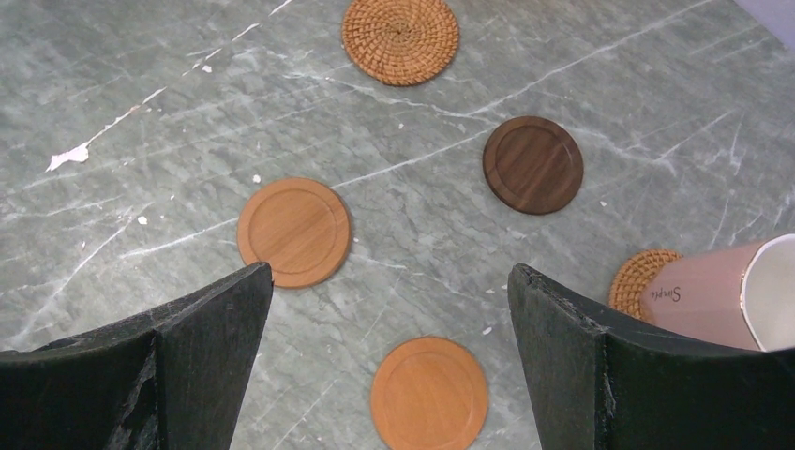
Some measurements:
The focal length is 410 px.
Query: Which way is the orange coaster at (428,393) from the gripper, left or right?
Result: Right
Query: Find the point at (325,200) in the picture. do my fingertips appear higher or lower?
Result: Lower
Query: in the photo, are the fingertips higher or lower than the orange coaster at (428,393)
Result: Higher
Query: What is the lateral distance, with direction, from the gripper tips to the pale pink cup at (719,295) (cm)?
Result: Right: 19.3 cm
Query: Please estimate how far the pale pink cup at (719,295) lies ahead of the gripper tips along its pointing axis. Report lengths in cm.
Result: 4.0 cm
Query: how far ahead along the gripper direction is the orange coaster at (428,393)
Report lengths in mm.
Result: 19 mm
